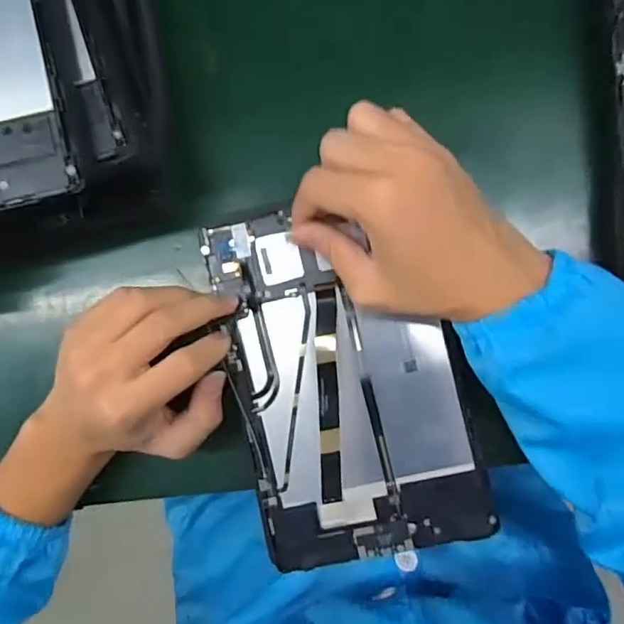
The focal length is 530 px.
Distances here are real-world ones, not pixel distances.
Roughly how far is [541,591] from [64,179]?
488 mm

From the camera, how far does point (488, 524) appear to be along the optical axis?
1.133ft

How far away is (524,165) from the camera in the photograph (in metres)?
0.432

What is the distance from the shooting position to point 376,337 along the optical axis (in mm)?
356

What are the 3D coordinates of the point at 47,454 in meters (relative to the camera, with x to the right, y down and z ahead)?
(-0.175, 0.094, 0.354)

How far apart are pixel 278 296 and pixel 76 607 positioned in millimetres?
408

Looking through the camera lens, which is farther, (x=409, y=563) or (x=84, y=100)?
(x=409, y=563)

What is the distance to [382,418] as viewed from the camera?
35.7cm

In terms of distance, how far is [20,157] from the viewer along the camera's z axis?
0.283 metres

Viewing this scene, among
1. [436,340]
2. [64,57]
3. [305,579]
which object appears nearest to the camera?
[64,57]

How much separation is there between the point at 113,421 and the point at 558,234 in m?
0.311

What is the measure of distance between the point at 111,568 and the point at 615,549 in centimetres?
48.2

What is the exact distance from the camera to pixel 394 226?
0.283 metres

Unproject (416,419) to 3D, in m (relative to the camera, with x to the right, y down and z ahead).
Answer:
(0.070, 0.072, 0.355)

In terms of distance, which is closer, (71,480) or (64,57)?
(64,57)

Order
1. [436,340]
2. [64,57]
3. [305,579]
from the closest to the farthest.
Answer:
[64,57] → [436,340] → [305,579]

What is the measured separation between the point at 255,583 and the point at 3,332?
30.7cm

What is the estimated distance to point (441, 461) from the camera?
1.150 ft

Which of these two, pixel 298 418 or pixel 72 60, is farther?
pixel 298 418

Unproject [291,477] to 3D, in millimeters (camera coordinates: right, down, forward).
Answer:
(-14, 113, 364)

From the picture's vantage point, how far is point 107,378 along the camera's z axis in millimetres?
312

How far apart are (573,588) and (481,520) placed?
181 millimetres

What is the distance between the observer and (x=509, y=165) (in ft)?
1.450
